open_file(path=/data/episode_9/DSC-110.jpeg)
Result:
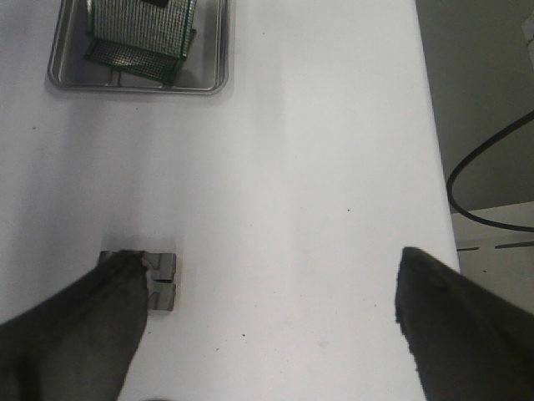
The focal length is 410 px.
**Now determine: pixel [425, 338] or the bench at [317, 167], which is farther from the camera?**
My answer is the bench at [317, 167].

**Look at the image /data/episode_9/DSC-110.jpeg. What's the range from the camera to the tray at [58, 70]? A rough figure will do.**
It's about 339 mm away.

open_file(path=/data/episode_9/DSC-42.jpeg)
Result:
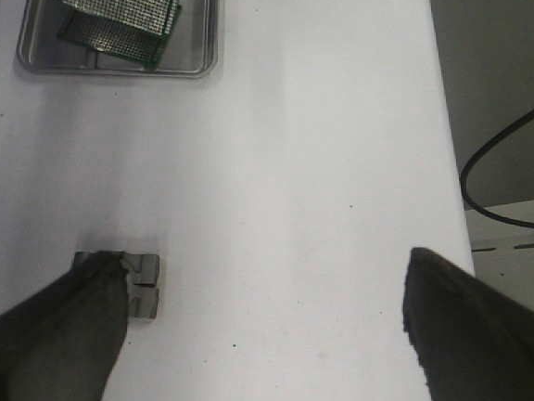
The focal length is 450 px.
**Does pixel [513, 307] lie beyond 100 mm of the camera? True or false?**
false

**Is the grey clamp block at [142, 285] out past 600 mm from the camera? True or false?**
false

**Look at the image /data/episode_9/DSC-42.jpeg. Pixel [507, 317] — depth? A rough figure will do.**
79 mm, roughly.

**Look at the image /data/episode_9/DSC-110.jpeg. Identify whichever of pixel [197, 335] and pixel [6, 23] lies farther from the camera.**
That's pixel [6, 23].

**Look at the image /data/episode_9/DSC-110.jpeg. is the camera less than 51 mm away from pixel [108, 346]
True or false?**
false

